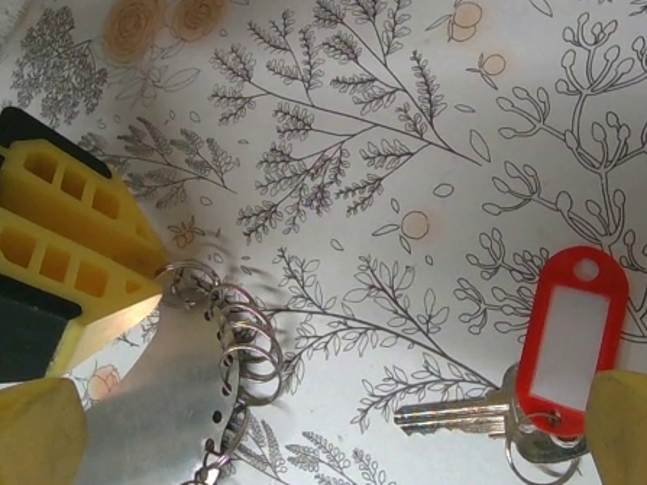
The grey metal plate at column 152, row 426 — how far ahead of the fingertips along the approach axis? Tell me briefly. About 0.084 m along the axis.
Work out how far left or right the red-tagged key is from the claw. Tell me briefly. Close to 0.065 m right.
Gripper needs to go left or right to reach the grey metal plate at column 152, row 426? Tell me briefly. left
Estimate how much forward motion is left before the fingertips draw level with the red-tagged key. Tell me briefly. Around 0.051 m to go.
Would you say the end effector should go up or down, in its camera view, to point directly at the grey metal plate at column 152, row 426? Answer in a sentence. Move the hand down.
